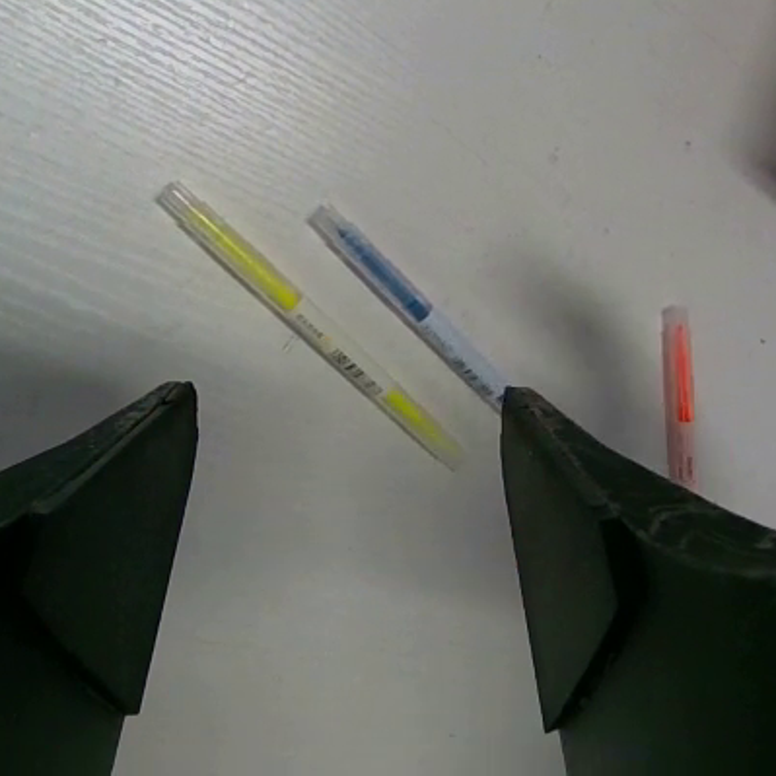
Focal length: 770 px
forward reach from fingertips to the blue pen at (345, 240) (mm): 101
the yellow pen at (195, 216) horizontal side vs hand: left
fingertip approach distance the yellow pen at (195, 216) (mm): 90
